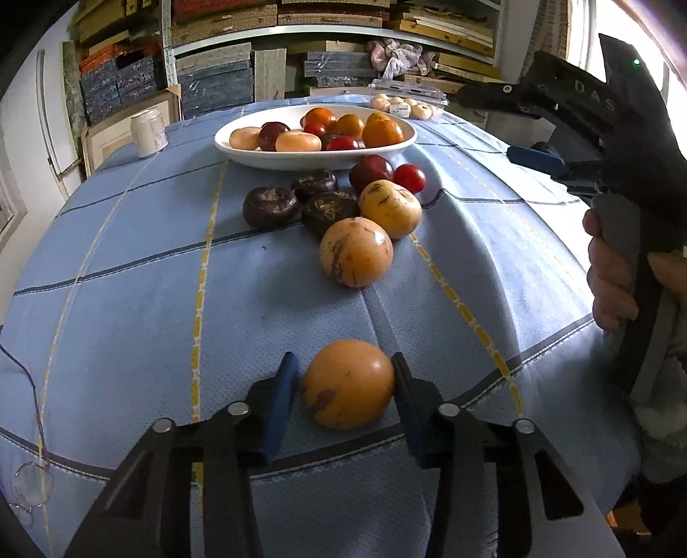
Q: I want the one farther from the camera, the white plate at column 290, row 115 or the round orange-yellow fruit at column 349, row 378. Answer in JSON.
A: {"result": "white plate"}
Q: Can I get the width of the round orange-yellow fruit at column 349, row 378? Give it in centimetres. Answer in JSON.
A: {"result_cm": 3.7}
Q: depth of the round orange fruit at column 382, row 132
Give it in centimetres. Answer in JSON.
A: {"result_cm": 25.5}
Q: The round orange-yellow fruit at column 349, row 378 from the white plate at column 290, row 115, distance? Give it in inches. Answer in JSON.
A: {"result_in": 16.9}
